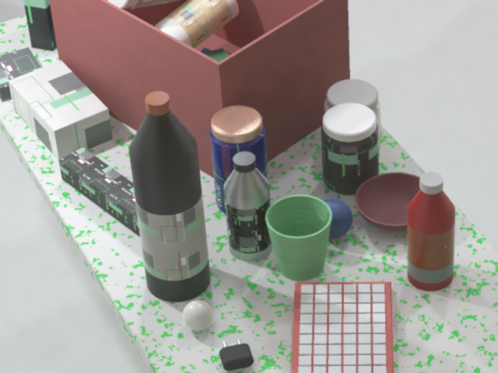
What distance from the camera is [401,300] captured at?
2246 millimetres

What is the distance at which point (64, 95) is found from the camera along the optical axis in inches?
100.32

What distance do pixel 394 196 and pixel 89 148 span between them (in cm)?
47.4

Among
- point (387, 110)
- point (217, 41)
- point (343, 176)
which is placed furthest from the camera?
point (387, 110)

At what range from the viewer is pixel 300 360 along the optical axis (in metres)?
2.148

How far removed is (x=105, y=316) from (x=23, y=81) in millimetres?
769

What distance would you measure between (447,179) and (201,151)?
3.718 ft

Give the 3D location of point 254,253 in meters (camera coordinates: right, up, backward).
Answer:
(0.008, -0.093, -2.315)

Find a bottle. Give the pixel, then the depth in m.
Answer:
(170,204), 2.159 m

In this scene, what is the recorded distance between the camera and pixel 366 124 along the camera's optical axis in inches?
92.93

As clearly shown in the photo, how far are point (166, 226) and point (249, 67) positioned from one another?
302mm

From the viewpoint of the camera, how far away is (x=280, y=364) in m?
2.168

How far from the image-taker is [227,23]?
106.59 inches

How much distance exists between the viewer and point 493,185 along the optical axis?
11.353ft

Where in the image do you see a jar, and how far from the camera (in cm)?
(349, 147), 235.6 cm

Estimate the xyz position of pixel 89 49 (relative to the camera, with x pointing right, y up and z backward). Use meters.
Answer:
(-0.242, 0.208, -2.549)

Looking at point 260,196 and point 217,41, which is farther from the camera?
point 217,41

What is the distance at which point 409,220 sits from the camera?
2.202 metres
